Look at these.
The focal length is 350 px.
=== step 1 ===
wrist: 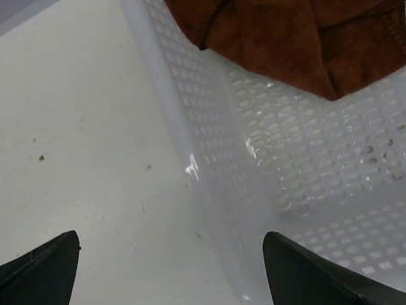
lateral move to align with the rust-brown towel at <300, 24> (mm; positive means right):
+88
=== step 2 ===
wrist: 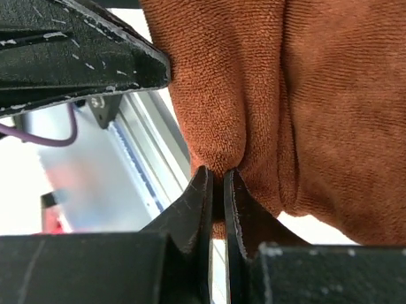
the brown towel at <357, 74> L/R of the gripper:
right
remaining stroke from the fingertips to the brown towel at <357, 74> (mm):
9
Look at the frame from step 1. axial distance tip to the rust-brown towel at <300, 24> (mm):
162
